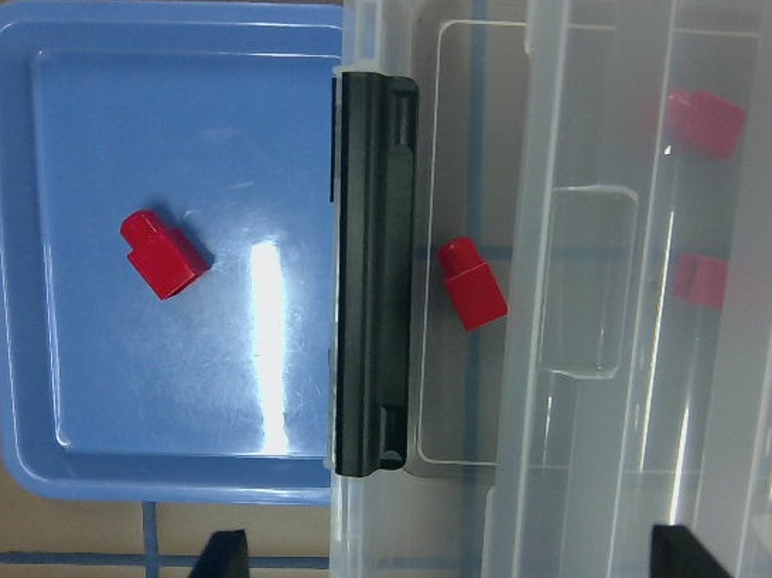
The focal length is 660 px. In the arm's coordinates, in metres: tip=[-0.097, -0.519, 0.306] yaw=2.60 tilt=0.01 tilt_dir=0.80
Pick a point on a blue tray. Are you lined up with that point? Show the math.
Blue tray: at (181, 109)
Going straight down, the gripper lands at: (416, 334)
Gap right in the image ≈ -0.155 m
Gap up in the image ≈ 0.158 m
Image right, in the arm's axes = (cos(yaw), sin(yaw)) = (cos(2.60), sin(2.60)) = (-0.857, 0.516)
Image up, in the arm's axes = (-sin(yaw), cos(yaw)) = (-0.516, -0.857)
Move = gap right × image right + gap up × image up = -0.155 × (-0.857, 0.516) + 0.158 × (-0.516, -0.857) = (0.051, -0.215) m
Target = tip + move = (-0.097, -0.519) + (0.051, -0.215) = (-0.046, -0.734) m
Distance to move = √(0.051² + (-0.215)²) = 0.221 m
Lined up (within 0.02 m)? 0.221 ≥ 0.02, so no
